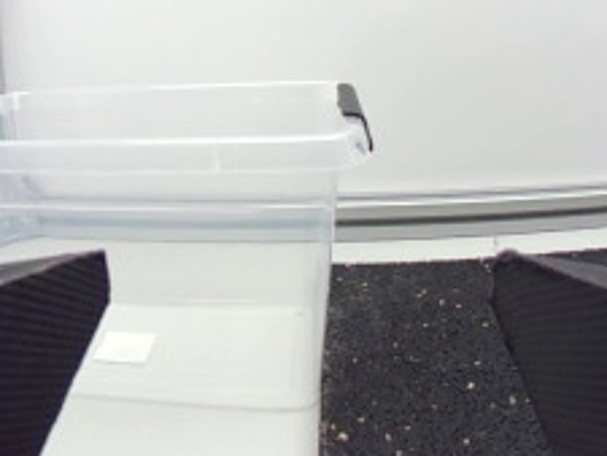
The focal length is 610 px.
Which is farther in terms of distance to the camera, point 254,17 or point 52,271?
point 254,17

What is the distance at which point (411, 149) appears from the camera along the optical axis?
0.628 m

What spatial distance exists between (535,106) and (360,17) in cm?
20.9

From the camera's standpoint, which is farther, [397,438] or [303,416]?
[303,416]

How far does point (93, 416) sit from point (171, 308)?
0.088 m

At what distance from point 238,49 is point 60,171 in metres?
0.343

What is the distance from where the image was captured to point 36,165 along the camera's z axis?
0.294 metres

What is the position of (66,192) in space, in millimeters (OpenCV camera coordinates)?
(-125, -15, 307)

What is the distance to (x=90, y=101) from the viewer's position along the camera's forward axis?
45.6 centimetres

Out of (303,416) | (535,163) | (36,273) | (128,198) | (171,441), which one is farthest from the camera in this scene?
(535,163)

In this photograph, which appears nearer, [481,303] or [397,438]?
[397,438]

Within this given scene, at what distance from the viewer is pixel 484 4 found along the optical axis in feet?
1.860

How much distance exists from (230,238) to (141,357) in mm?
140

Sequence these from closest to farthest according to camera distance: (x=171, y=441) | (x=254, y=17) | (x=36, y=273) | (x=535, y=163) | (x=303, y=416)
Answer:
(x=36, y=273)
(x=171, y=441)
(x=303, y=416)
(x=254, y=17)
(x=535, y=163)

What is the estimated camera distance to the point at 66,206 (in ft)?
1.021

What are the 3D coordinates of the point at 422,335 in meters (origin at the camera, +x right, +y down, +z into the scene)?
(0.082, 0.077, 0.418)

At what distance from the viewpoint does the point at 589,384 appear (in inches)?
3.27

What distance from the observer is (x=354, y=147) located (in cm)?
29.4

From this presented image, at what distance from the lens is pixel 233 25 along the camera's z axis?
23.03 inches

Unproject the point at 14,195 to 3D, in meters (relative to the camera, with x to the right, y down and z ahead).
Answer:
(-0.159, -0.013, 0.313)

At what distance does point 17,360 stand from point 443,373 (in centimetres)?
32.4

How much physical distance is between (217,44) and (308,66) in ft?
0.315

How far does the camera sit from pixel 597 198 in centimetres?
59.5
